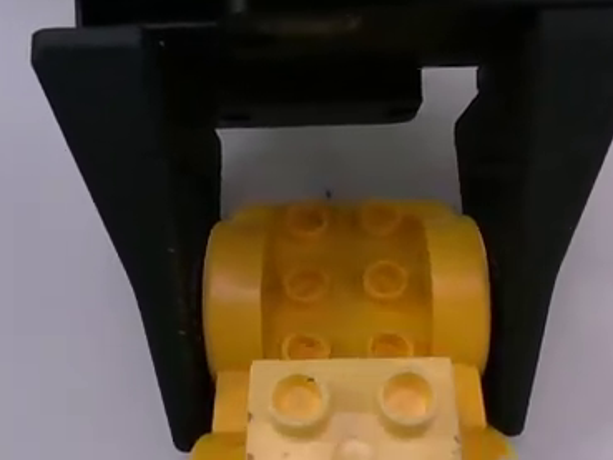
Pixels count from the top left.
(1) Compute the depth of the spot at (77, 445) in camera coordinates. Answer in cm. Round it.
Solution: 14 cm
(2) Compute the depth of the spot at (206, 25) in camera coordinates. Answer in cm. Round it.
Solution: 11 cm
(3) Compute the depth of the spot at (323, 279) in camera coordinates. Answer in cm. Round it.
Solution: 13 cm
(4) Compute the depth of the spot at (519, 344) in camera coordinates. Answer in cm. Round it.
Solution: 12 cm
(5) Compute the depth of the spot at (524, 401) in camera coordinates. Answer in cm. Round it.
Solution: 12 cm
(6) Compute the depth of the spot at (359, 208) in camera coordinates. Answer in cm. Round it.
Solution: 13 cm
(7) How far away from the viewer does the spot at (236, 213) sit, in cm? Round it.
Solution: 14 cm
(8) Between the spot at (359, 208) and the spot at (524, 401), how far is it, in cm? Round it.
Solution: 5 cm
